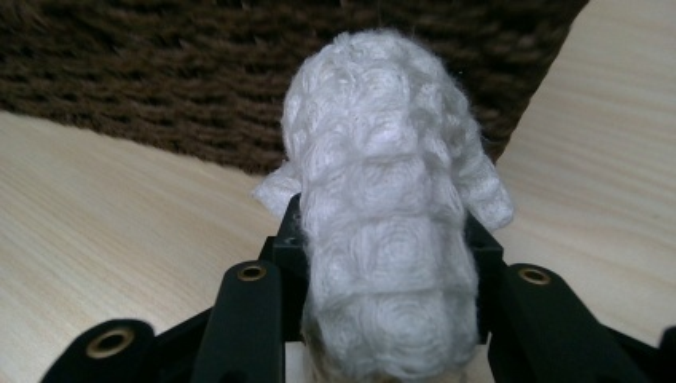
Q: In three-dimensional space, how far apart are the spot at pixel x=477, y=101 and the basket wall at pixel x=158, y=78?
A: Roughly 0.108 meters.
Q: How far is the cloth at pixel x=383, y=184 from where the picture was taken?
A: It's roughly 0.066 meters from the lens.
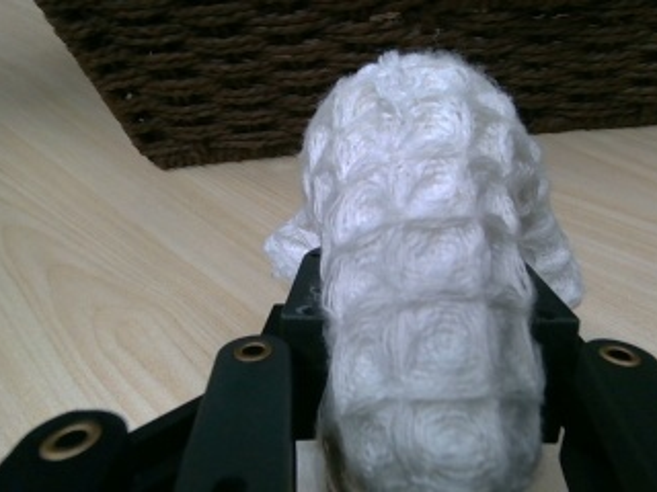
Q: In three-dimensional space, how far apart are the cloth at pixel x=423, y=206 and the spot at pixel x=191, y=326?
A: Roughly 0.127 meters.
Q: How far is the cloth at pixel x=423, y=206 from where the picture was taken?
A: It's roughly 0.068 meters from the lens.
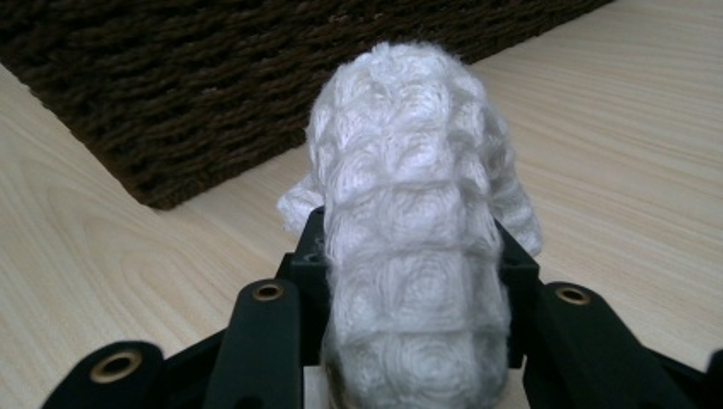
Q: In three-dimensional space, how far apart are the spot at pixel x=399, y=63 and the white knitted cloth at pixel x=416, y=212?
A: Roughly 0.034 meters.
Q: How far is the spot at pixel x=227, y=312 from where the picture was taken?
A: It's roughly 0.155 meters from the lens.
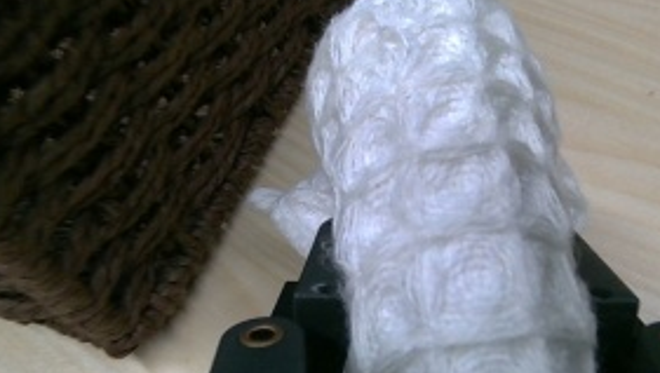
Q: In three-dimensional space, how far apart are the white knitted cloth at pixel x=447, y=226 and the brown woven basket at pixel x=92, y=99?
A: Roughly 0.083 meters.
Q: How far is the white knitted cloth at pixel x=447, y=226 from where the picture was taken?
A: It's roughly 0.063 meters from the lens.
